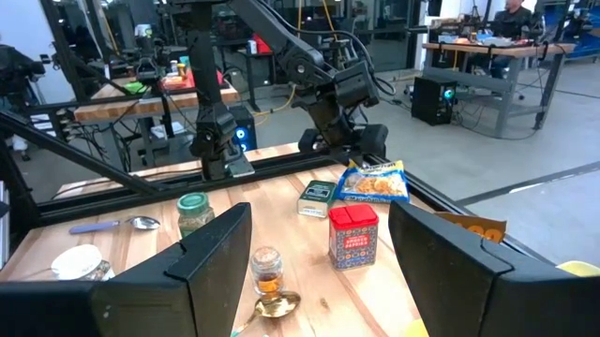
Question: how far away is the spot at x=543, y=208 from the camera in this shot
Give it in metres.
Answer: 1.966

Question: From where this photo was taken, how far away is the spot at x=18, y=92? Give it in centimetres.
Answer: 152.5

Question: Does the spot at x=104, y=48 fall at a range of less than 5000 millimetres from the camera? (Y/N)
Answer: Y

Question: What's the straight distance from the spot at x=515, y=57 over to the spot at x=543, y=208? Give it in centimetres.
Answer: 154.2

